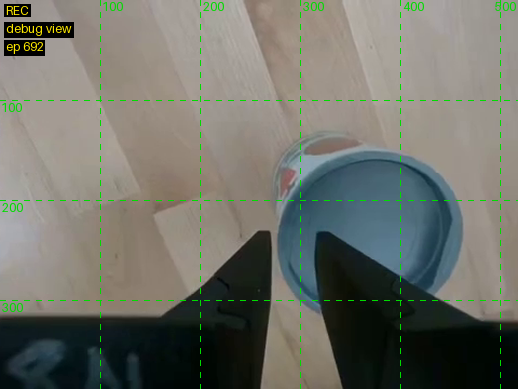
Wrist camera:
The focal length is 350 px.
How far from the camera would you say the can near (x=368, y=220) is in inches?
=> Approximately 5.1 inches.
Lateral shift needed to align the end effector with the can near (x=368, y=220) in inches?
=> 1.2 inches right, roughly.
